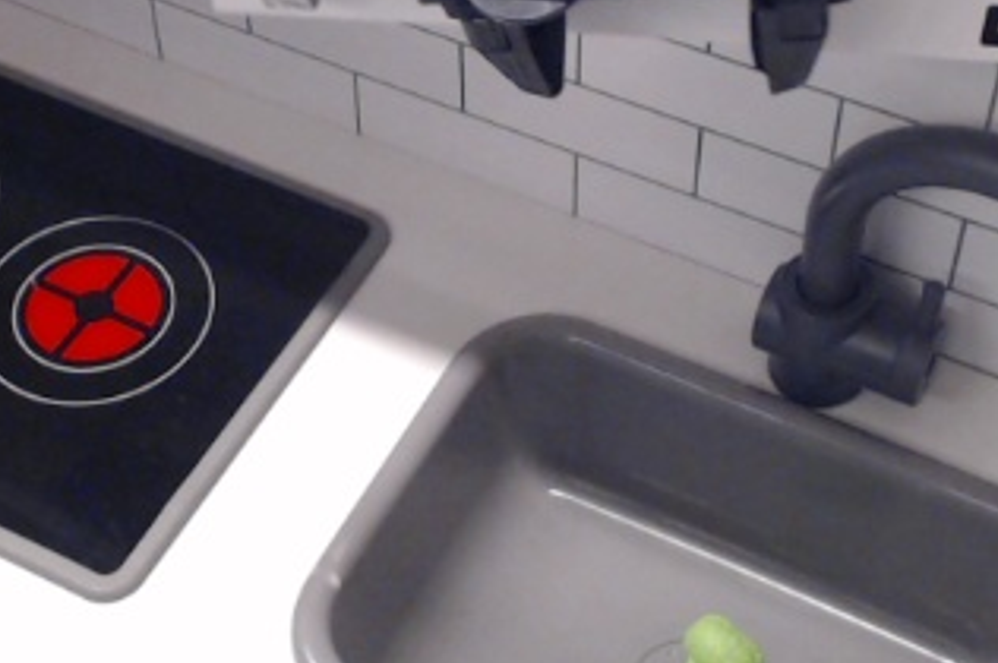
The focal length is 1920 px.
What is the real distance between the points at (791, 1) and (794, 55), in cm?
2.6
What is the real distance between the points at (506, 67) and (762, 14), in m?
0.06
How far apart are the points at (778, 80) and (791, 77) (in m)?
0.004
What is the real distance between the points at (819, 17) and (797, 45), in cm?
1.4
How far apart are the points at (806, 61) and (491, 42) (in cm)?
7.1
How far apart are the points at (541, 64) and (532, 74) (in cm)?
0.5
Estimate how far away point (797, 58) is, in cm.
43.0
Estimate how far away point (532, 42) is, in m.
0.43
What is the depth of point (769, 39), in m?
0.42
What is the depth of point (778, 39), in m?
0.42
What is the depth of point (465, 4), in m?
0.42
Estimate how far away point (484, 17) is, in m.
0.42
